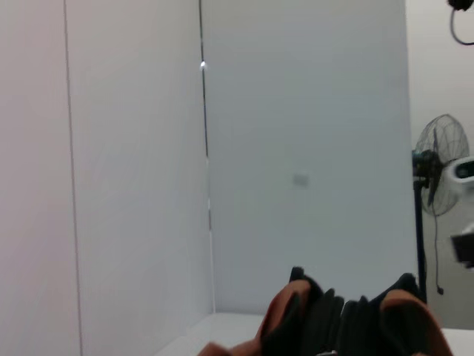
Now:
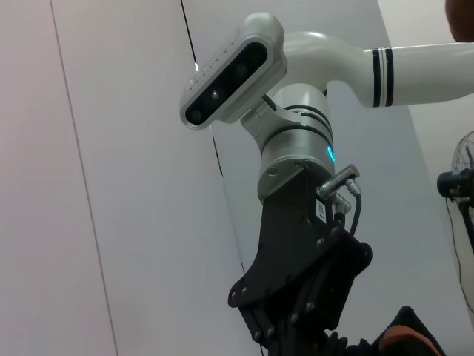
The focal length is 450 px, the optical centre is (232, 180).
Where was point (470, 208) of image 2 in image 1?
[423, 188]
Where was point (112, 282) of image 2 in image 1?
[84, 198]
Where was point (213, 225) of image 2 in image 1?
[190, 159]
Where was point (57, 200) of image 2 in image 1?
[38, 100]
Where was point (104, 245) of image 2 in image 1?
[80, 158]
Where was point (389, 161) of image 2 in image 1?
[378, 127]
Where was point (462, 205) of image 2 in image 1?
[416, 184]
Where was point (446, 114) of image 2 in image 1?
[423, 93]
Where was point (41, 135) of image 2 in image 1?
[29, 24]
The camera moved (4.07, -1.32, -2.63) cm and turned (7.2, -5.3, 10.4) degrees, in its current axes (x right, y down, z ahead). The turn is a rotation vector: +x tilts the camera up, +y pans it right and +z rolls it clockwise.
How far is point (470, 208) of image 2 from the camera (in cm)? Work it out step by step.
In image 1: (423, 188)
Lens distortion: small
Without the rotation = (423, 188) rotated by (-7.2, 5.3, -10.4) degrees = (479, 206)
Parallax in x = 479 − 470 = 9 px, too small to triangulate
Depth by eye ≈ 249.9 cm
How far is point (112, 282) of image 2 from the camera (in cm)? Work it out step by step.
In image 1: (84, 198)
Lens distortion: small
Without the rotation = (84, 198) rotated by (-7.2, 5.3, -10.4) degrees = (137, 276)
Parallax in x = 137 − 112 = 25 px
Pixels from centre = 137 − 232 = -95 px
Depth = (focal length × move right − pixels from centre × move ahead) / parallax = (450 × 4.07 − (-95) × (-2.63)) / 25 = (1831.5 − 249.85) / 25 = 1581.65 / 25 = 63.3 cm
